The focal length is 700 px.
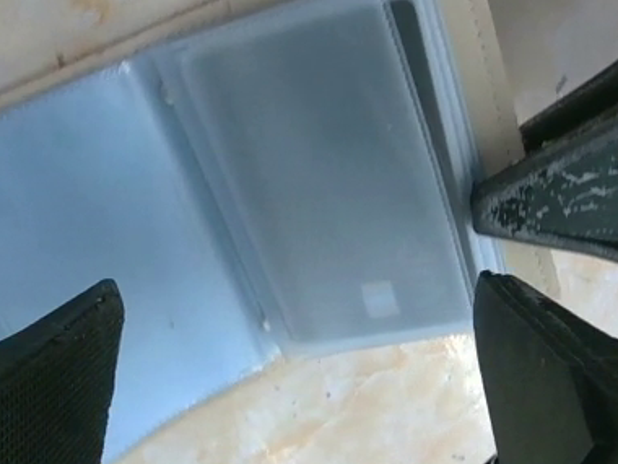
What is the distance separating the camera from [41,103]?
0.531 feet

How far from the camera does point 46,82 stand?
16.6cm

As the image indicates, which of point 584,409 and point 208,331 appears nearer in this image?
point 584,409

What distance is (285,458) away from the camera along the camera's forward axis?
0.744 ft

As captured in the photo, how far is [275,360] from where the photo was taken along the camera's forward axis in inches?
8.24

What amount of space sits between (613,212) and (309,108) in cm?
7.3

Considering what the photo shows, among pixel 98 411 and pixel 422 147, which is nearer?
pixel 98 411

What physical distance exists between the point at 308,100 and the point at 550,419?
89 mm

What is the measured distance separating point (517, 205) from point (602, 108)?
0.031 m

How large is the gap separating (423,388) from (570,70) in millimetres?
116

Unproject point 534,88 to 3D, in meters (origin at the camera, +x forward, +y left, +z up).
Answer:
(0.222, -0.072, 0.046)

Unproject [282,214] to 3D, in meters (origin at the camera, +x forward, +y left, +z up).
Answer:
(0.180, 0.007, 0.005)

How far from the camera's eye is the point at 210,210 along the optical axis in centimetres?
18.4

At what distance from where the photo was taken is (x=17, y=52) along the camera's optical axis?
0.531 ft

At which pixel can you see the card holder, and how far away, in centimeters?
(96, 202), 17.2 centimeters

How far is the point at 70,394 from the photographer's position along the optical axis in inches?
4.39

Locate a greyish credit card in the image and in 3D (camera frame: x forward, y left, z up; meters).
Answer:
(324, 176), at (0.173, -0.004, 0.014)

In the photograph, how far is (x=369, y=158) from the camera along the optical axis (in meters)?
0.169

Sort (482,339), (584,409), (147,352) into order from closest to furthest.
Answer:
(584,409)
(482,339)
(147,352)
